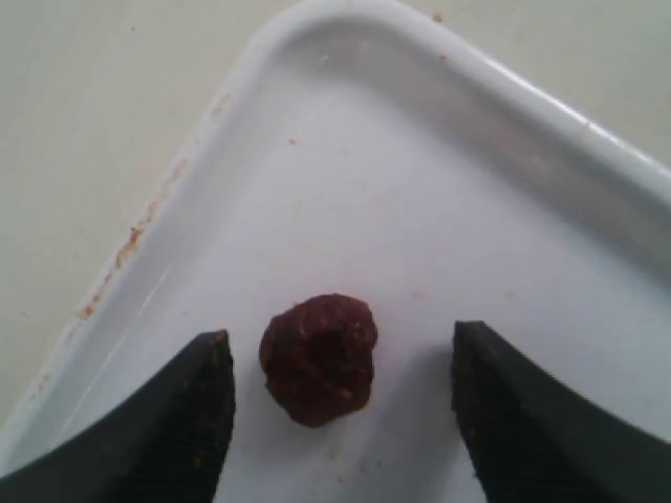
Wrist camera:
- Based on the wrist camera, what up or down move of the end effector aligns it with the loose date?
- up 3 millimeters
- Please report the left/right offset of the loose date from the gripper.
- left 5 millimeters
